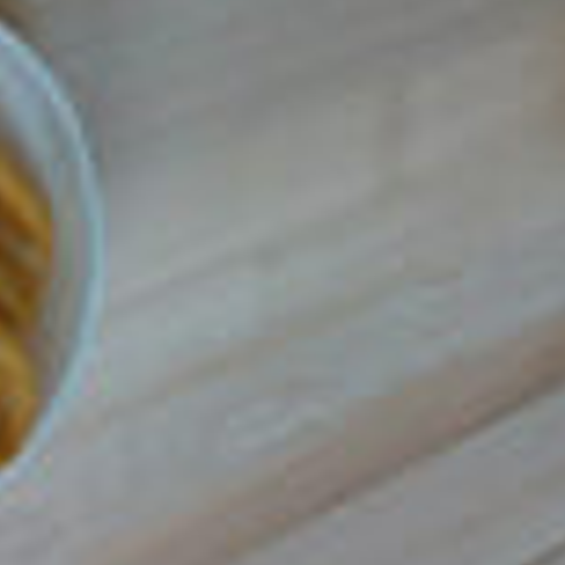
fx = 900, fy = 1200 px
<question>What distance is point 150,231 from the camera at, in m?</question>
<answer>approx. 0.344 m</answer>
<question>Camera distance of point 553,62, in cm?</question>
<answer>approx. 40.5 cm</answer>
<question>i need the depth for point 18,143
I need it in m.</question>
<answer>approx. 0.300 m</answer>
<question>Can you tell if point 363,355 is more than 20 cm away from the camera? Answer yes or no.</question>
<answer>yes</answer>
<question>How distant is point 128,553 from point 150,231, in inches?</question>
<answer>approx. 4.2 in</answer>
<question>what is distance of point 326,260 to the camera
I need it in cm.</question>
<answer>approx. 38.4 cm</answer>
